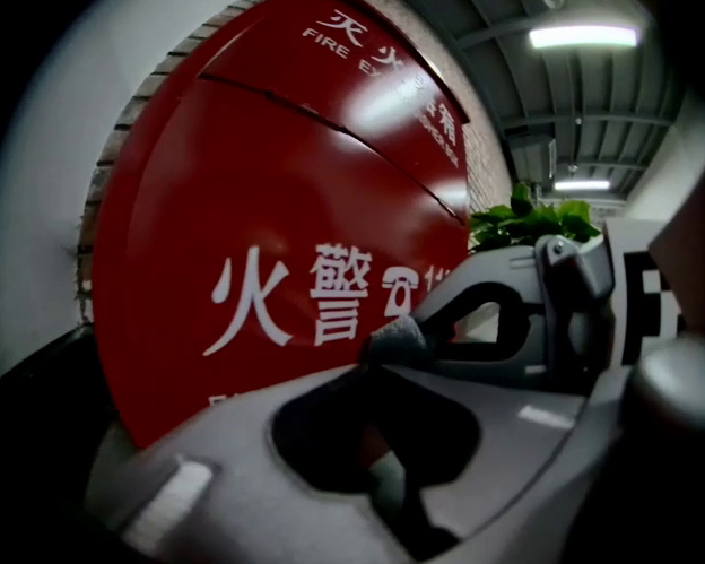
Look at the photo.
<question>Q: distance between the grey cloth located at [408, 332] and the red fire extinguisher box located at [275, 199]?</question>
<answer>Around 4.1 inches</answer>
<question>Is the red fire extinguisher box located at [275, 199] out past 2 inches from the camera? Yes or no?</question>
<answer>Yes</answer>
<question>Give me the range from the camera to the point at [425, 185].</question>
<answer>Around 5.6 inches</answer>
